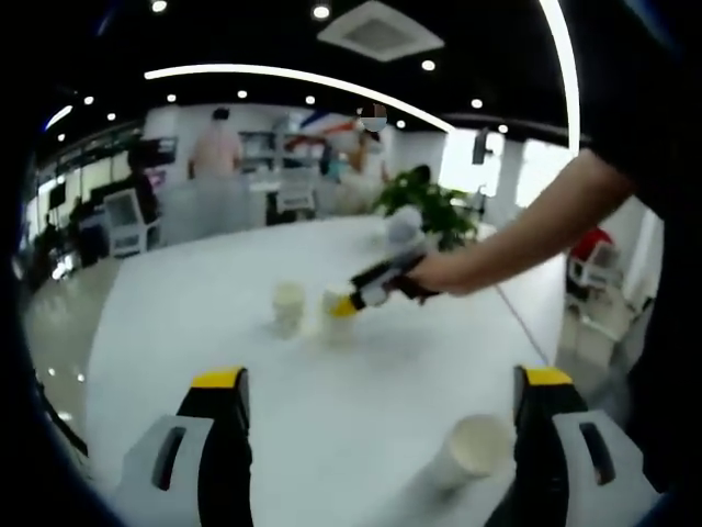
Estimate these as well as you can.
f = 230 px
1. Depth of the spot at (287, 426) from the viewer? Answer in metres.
Roughly 0.246 metres
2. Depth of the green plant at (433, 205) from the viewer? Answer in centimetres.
Roughly 71.4 centimetres
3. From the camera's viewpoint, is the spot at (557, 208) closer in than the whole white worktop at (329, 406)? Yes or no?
Yes
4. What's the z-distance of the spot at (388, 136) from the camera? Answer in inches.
Roughly 231.6 inches
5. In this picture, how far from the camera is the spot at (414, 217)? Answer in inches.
Roughly 12.9 inches
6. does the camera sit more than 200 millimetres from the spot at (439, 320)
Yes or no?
Yes
